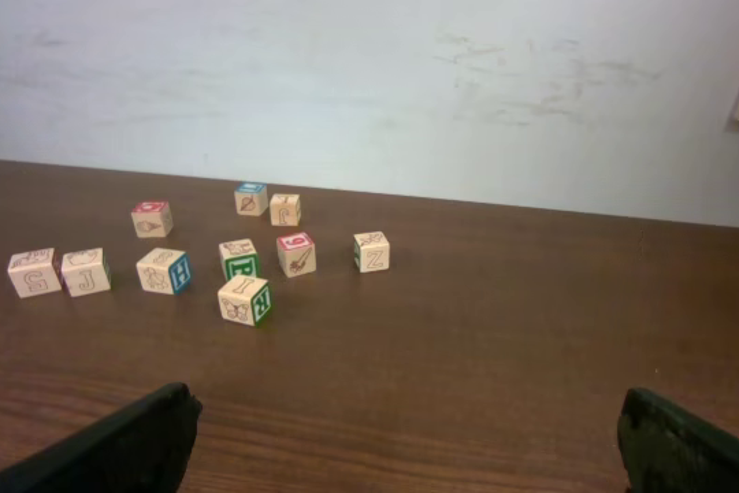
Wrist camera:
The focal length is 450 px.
For the next grasp on the animal block @ (294, 245), shift left or shift right?
Answer: left
gripper to the pale wooden cube @ (33, 266): go left or go right?
Answer: left
Along the approach axis, how far is the animal block @ (294, 245) ahead of the jaws? Measure in inches. Digits only.
Answer: 12.6
Would moving the gripper 20 inches in its pointing direction leave it still before the pale wooden cube @ (33, 266)? Answer yes or no.
Answer: No.
